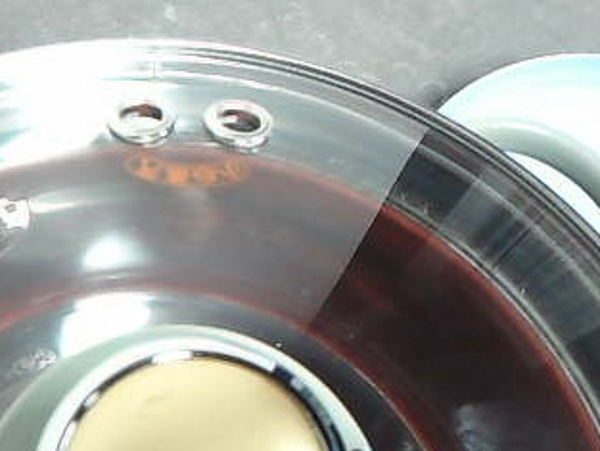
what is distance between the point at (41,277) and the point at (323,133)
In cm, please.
It comes to 8.0 cm.

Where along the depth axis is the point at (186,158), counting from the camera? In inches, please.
Somewhere near 8.5 in.

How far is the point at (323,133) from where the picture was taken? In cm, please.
22.1 cm, roughly.

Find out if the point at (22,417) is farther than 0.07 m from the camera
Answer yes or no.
Yes.

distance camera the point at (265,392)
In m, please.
Depth: 0.118 m.

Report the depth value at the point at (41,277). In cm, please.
Looks like 21.7 cm.

